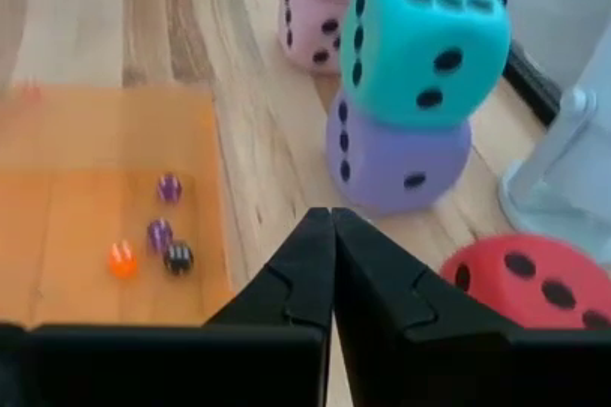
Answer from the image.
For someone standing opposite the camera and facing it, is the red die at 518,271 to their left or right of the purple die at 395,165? Left
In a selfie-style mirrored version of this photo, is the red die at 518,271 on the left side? Yes
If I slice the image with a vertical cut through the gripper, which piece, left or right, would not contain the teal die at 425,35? Left
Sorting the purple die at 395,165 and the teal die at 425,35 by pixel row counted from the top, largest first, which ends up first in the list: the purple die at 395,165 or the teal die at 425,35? The purple die
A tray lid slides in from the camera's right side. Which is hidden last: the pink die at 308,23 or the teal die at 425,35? The pink die
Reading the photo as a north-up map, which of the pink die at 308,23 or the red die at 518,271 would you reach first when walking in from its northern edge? The pink die
